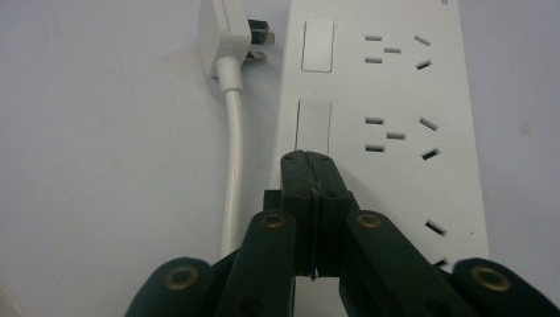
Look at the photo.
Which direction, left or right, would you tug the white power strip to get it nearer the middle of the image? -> left
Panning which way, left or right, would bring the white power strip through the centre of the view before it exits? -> right
